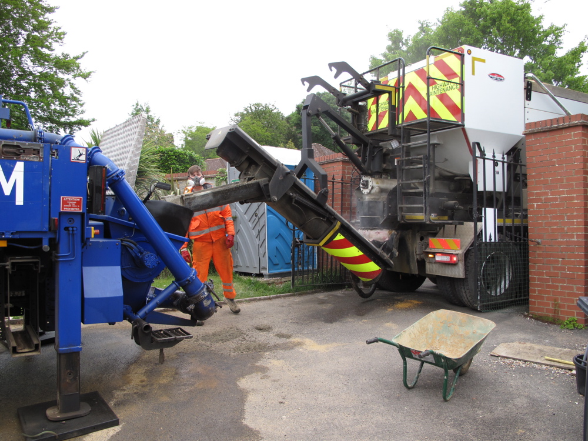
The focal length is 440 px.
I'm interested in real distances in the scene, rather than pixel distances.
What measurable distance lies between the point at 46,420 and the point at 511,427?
10.4ft

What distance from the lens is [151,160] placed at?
8.96m

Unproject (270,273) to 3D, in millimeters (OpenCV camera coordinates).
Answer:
(-457, 1022, 8430)

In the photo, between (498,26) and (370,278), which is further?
(498,26)

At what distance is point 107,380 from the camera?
3795 millimetres

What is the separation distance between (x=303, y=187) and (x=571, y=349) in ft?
10.9

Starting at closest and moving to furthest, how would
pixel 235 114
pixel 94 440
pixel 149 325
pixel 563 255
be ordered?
pixel 94 440 → pixel 149 325 → pixel 563 255 → pixel 235 114

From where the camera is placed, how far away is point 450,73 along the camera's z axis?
590 centimetres

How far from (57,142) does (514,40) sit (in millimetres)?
26297

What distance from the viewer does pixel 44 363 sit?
4.23m

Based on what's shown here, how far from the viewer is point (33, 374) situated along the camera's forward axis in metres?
3.95

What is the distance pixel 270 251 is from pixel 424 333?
4724 mm

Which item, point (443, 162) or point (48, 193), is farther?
point (443, 162)

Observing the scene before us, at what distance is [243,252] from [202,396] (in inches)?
214

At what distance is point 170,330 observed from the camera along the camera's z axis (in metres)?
3.85

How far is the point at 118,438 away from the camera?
2857 mm

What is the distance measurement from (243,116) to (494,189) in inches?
1311

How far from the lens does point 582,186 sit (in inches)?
215

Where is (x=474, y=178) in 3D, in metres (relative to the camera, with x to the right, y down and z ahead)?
(2.42, -0.56, 5.89)

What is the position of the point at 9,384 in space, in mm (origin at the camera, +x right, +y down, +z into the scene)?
(-2405, 1390, 3713)

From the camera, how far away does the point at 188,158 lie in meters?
19.9

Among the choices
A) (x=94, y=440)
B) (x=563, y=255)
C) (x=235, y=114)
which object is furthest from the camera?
(x=235, y=114)

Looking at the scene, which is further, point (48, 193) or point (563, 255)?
point (563, 255)
